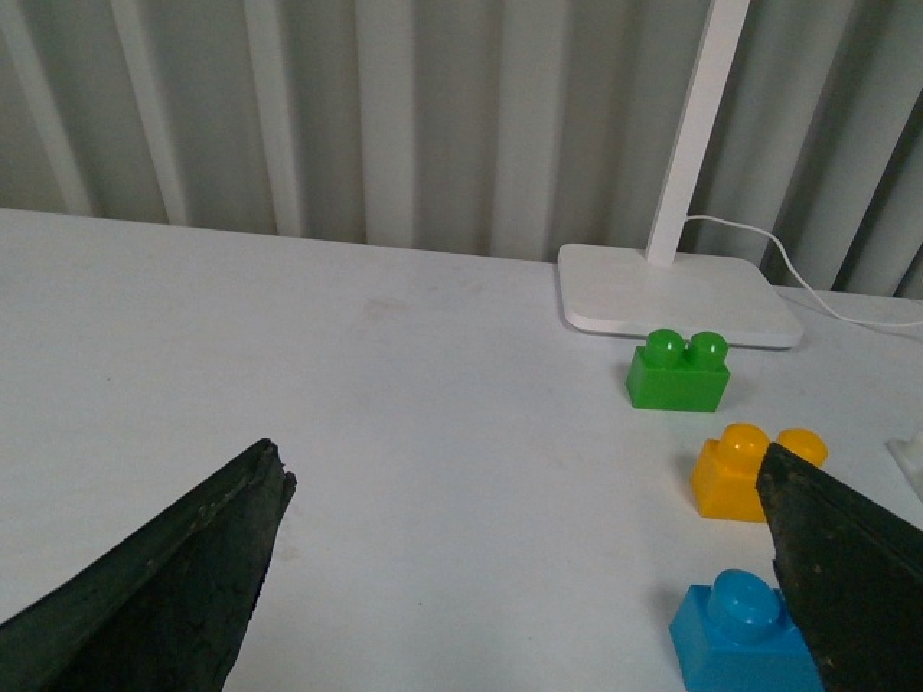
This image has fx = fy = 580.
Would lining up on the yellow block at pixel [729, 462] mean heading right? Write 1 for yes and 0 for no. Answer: 1
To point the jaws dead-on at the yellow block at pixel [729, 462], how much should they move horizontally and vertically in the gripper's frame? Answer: right 14.4 cm, down 14.7 cm
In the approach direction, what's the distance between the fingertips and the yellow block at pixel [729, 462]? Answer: 17.4 cm
